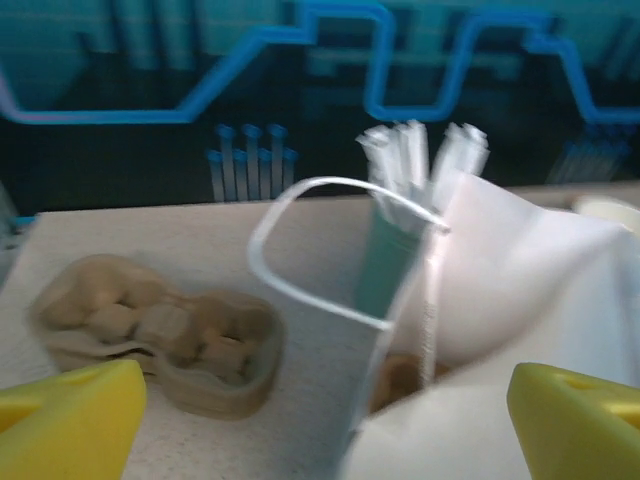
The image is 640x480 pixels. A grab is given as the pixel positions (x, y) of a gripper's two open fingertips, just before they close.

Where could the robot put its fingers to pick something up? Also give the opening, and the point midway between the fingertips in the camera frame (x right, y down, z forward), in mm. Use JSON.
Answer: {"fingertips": [[280, 307], [311, 288]], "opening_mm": 50, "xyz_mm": [-30, 74, 497]}

